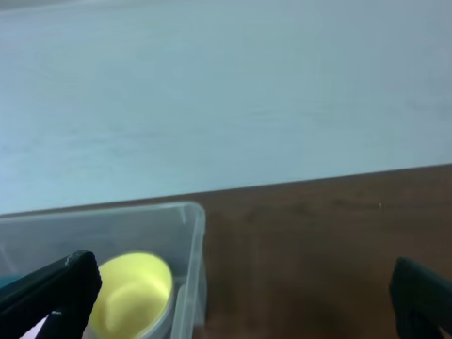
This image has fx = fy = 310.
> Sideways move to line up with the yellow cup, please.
138 mm left
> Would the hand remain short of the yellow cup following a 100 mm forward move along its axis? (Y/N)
Y
